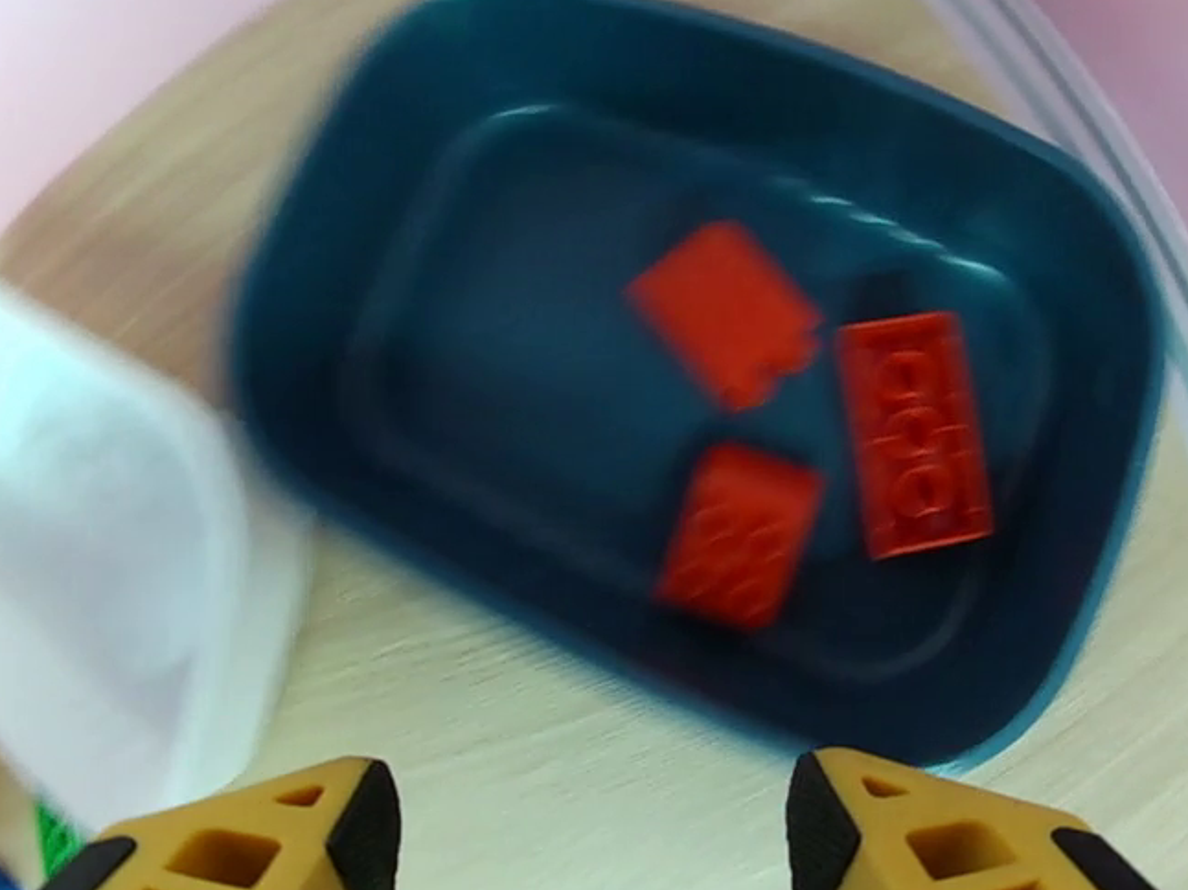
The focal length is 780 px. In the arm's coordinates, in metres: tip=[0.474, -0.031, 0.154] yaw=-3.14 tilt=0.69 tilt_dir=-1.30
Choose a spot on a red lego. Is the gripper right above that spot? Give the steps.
Red lego: pixel (907, 377)
Spot straight below the gripper: (666, 696)
Error right in the picture ≈ 0.066 m
Error up in the picture ≈ 0.078 m
Picture right, in the arm's axes = (cos(yaw), sin(yaw)) = (cos(-3.14), sin(-3.14)) = (-1.000, -0.002)
Picture up, in the arm's axes = (-sin(yaw), cos(yaw)) = (0.002, -1.000)
Move = error right × picture right + error up × picture up = 0.066 × (-1.000, -0.002) + 0.078 × (0.002, -1.000) = (-0.066, -0.078) m
Goal = tip + move = (0.474, -0.031) + (-0.066, -0.078) = (0.408, -0.109) m
Distance to move = √((-0.066)² + (-0.078)²) = 0.102 m
Lined up (within 0.02 m)? 0.102 ≥ 0.02, so no
